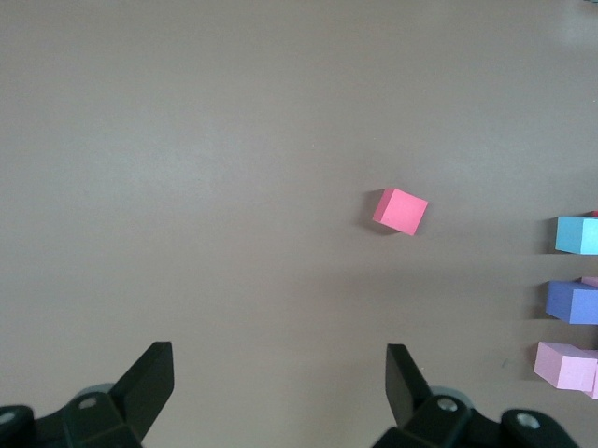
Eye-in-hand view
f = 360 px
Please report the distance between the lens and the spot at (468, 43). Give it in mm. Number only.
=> 619
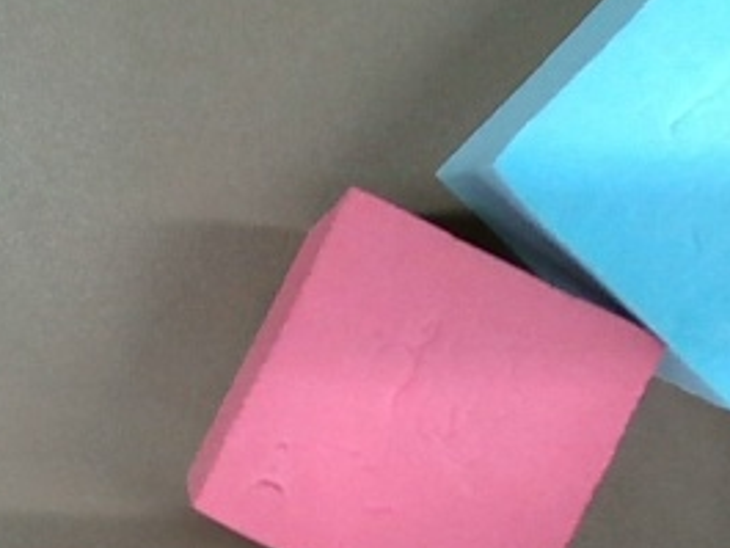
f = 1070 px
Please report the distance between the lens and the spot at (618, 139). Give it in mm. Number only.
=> 181
